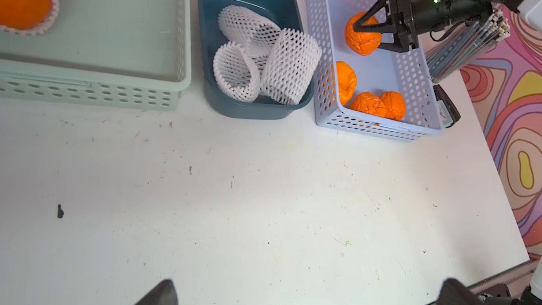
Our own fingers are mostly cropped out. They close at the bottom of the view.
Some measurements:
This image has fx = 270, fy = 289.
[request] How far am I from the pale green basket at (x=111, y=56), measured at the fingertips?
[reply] 39.3 centimeters
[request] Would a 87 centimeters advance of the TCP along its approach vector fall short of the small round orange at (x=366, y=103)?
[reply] No
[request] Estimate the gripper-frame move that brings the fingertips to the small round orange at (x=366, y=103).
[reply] 10.7 centimeters right, 7.1 centimeters down, 39.6 centimeters forward
